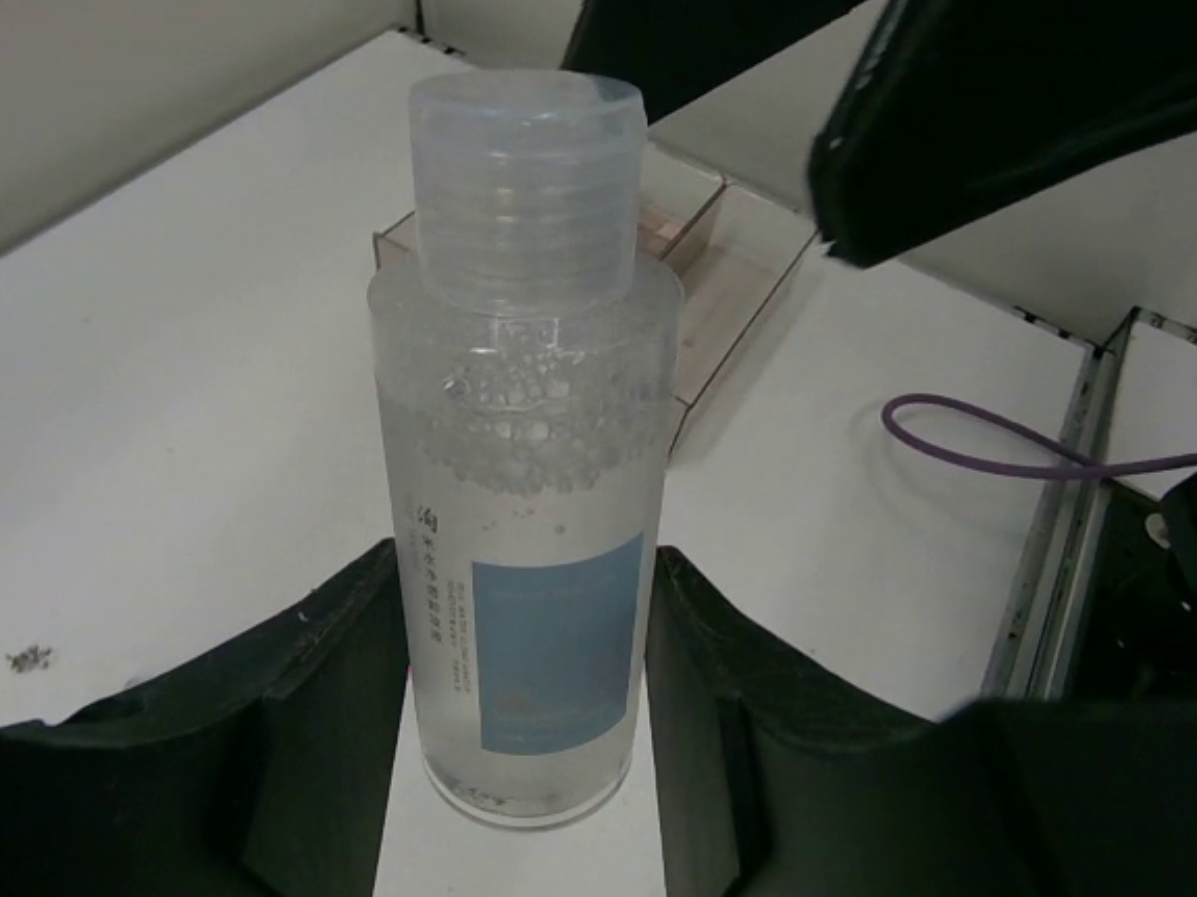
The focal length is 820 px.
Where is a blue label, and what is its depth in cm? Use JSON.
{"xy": [552, 623], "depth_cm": 10.2}
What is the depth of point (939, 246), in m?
0.73
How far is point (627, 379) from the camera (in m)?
0.09
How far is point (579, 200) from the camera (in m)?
0.08
